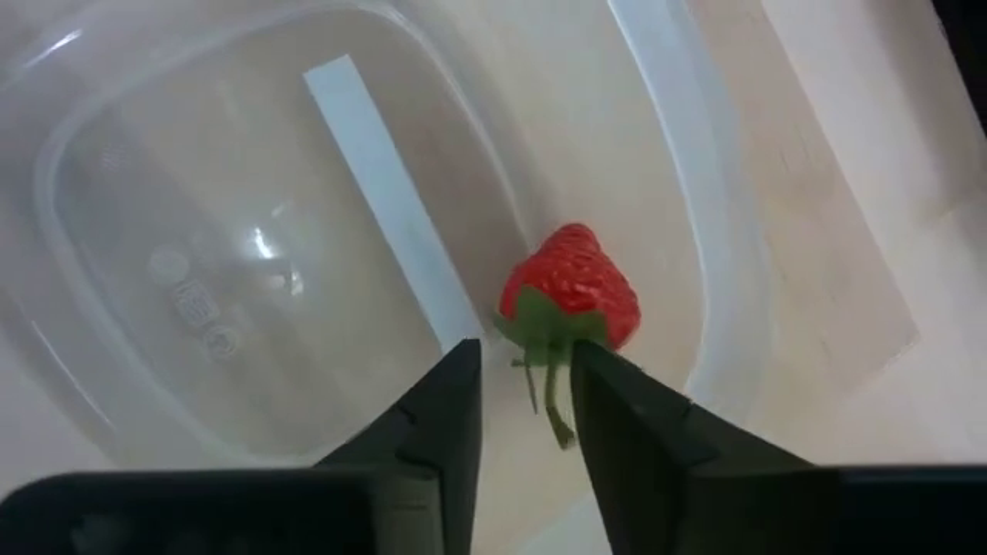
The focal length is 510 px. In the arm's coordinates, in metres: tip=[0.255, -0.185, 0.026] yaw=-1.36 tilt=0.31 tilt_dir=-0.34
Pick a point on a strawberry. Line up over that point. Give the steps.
Strawberry: pixel (566, 298)
Going straight down, the gripper lands at: (524, 347)
Gap right in the image: about 0.009 m
Gap up in the image: about 0.012 m
Image right, in the arm's axes = (cos(yaw), sin(yaw)) = (cos(-1.36), sin(-1.36)) = (0.209, -0.978)
Image up, in the arm's axes = (-sin(yaw), cos(yaw)) = (0.978, 0.209)
Move = gap right * image right + gap up * image up = 0.009 * (0.209, -0.978) + 0.012 * (0.978, 0.209) = (0.014, -0.006) m
Target = tip + move = (0.255, -0.185) + (0.014, -0.006) = (0.269, -0.191) m
Length of the move = sqrt(0.014^2 + (-0.006)^2) = 0.015 m
Already lined up (within 0.02 m)? 0.015 < 0.02, so yes
